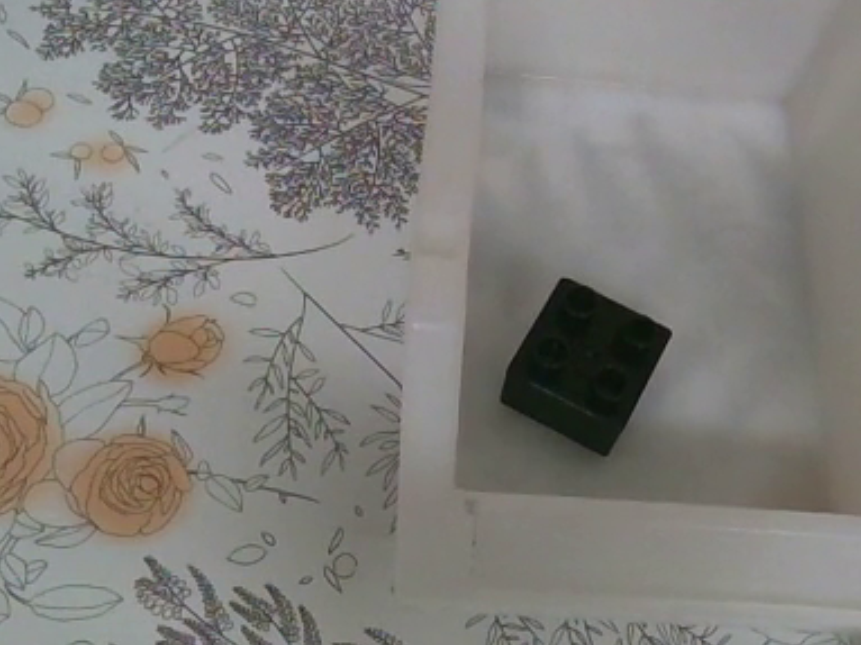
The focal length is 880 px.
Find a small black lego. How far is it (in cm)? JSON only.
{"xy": [583, 365], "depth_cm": 21.5}
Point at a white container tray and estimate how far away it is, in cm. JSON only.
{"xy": [724, 102], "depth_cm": 27.4}
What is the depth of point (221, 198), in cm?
25.0
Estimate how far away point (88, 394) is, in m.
0.224
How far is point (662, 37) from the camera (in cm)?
26.7
